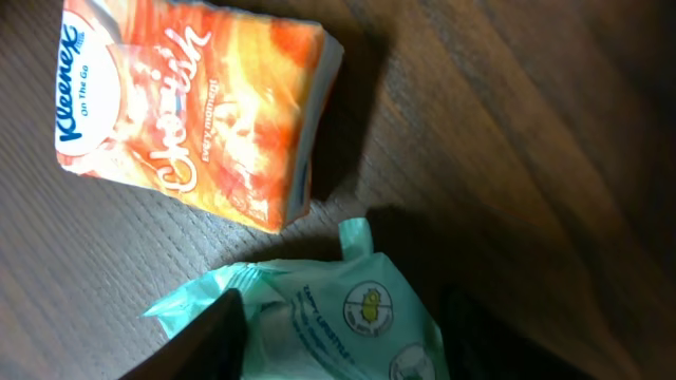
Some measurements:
Which direction, left or right, aligns the end effector with the orange packet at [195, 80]?
A: left
B: right
Answer:
A
Give the up/down error between the gripper's forward axis and the orange packet, measured in the wrist camera view.
A: 6.1 cm down
B: 6.1 cm up
Answer:
B
Along the approach axis only, how far from the fingertips to the orange packet?
Answer:
1.2 cm
